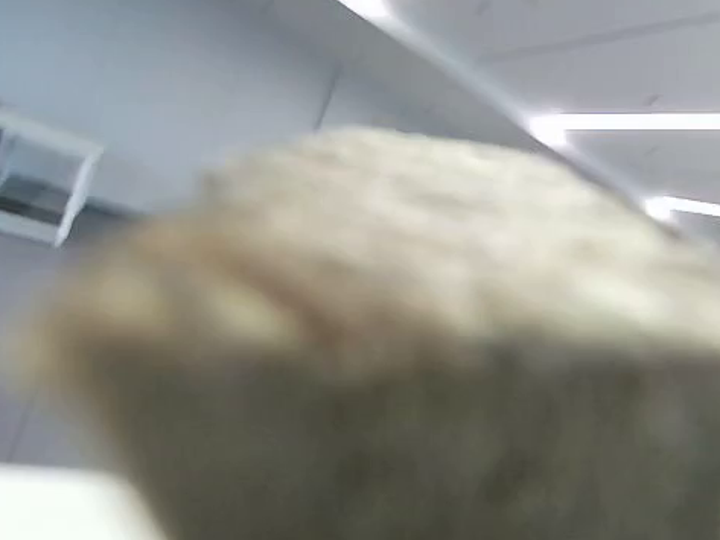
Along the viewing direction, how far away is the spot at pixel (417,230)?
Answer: approximately 64 millimeters
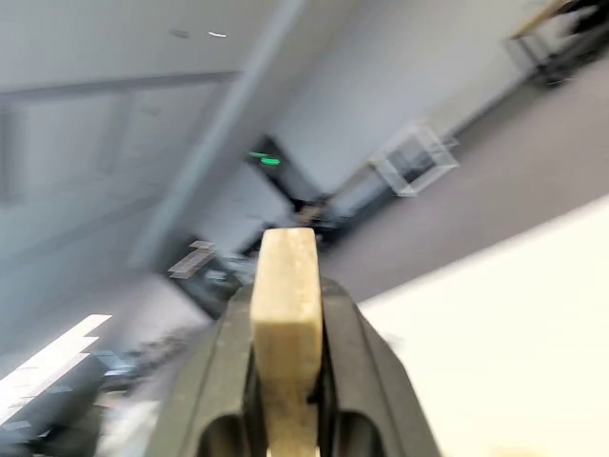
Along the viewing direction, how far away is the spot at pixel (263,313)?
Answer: approximately 60 millimeters
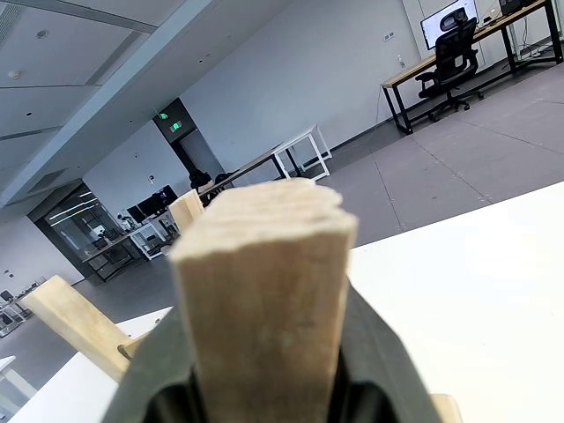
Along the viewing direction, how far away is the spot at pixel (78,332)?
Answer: approximately 276 millimeters
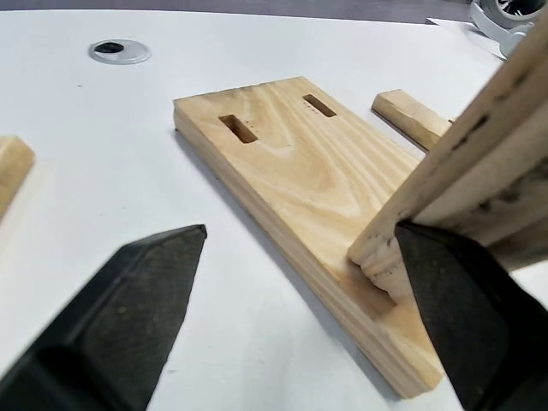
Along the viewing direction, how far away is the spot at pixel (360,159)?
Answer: approximately 202 millimeters
